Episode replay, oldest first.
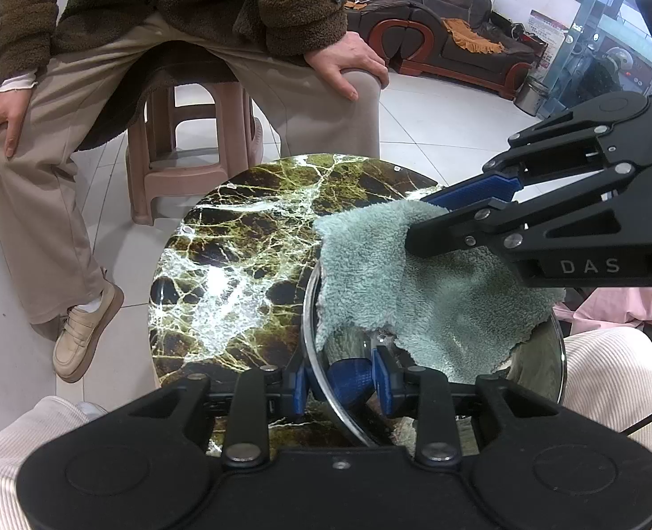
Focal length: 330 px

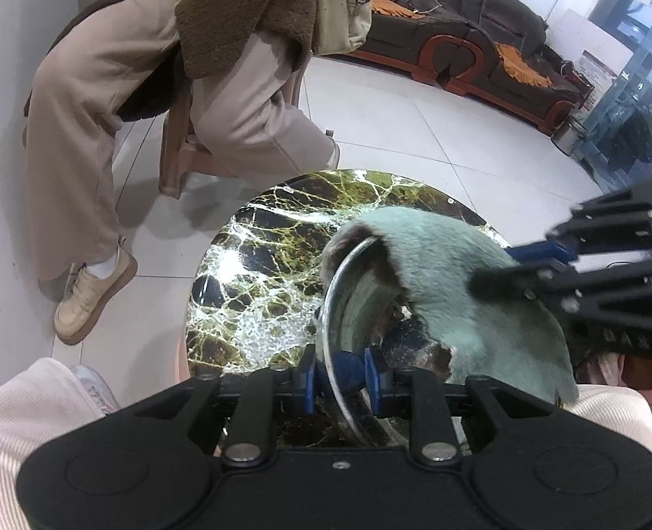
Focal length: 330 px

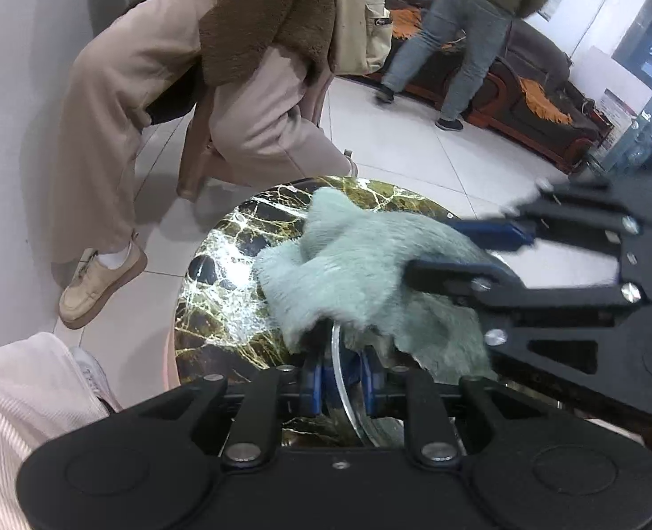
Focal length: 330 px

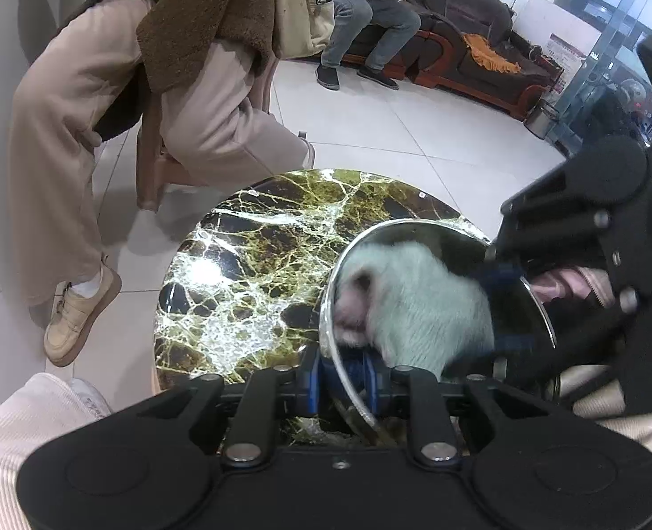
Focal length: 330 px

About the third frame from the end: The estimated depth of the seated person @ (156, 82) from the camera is 54.0 cm.
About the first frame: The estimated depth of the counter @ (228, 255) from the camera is 22.6 cm.
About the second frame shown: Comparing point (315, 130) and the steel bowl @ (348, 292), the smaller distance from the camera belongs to the steel bowl @ (348, 292).
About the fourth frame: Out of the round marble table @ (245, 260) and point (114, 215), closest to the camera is the round marble table @ (245, 260).
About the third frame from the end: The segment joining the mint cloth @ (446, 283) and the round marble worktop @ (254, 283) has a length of 11.7 cm.
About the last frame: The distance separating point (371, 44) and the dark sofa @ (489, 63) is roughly 78.3 cm.
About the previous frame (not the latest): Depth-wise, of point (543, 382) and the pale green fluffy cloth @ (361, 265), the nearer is point (543, 382).
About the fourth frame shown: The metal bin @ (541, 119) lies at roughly 182.4 cm from the camera.
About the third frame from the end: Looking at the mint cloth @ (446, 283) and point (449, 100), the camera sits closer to the mint cloth @ (446, 283).
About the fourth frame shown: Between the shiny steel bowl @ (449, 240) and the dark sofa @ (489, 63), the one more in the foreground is the shiny steel bowl.
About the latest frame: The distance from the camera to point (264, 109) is 72.0 cm.
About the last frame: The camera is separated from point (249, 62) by 46.3 cm.
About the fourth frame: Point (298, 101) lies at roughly 126.9 cm from the camera.
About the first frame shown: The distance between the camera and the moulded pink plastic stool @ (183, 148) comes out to 110.2 cm.
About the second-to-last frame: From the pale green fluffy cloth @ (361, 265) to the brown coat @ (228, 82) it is 43.6 cm.
